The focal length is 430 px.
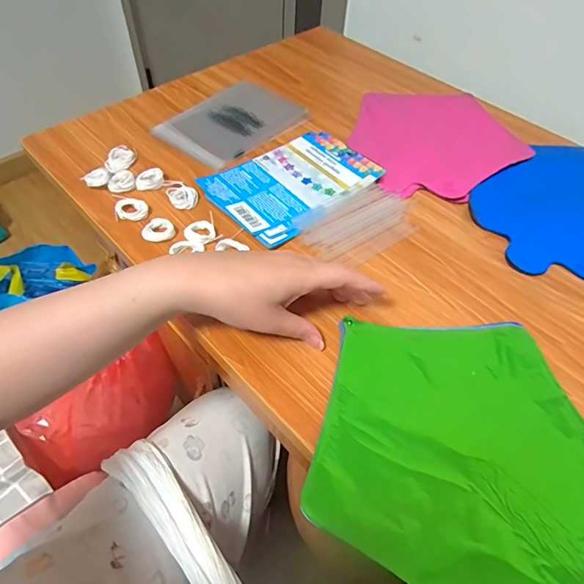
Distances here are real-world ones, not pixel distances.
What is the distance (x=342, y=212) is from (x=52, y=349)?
12.31 inches

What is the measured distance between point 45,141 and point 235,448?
1.514 feet

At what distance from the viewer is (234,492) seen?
0.528 meters

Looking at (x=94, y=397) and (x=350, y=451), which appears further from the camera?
(x=94, y=397)

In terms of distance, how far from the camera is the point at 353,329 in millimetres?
385

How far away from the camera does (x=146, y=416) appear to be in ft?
2.281

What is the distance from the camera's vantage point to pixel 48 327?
33.1cm

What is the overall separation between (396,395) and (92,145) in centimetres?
49.5

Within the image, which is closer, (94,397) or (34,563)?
(34,563)

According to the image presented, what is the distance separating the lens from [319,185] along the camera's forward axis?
1.684 feet

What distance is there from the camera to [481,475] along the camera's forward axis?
0.319m

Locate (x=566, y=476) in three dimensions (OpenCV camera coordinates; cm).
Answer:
(20.4, 13.7, 32.1)

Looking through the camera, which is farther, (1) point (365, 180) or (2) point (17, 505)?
(2) point (17, 505)

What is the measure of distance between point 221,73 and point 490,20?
0.757m

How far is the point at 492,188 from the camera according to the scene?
519mm

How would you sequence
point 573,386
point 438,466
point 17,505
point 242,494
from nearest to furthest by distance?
point 438,466, point 573,386, point 242,494, point 17,505

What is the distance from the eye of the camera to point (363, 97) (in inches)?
25.15

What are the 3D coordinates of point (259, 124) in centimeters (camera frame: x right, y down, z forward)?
(-4.6, -23.5, 60.6)

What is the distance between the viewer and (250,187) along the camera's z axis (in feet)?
1.665

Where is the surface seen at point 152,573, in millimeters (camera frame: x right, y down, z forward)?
(-142, 287, 440)

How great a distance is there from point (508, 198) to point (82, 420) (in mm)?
644

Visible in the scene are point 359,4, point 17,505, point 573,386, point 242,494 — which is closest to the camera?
point 573,386
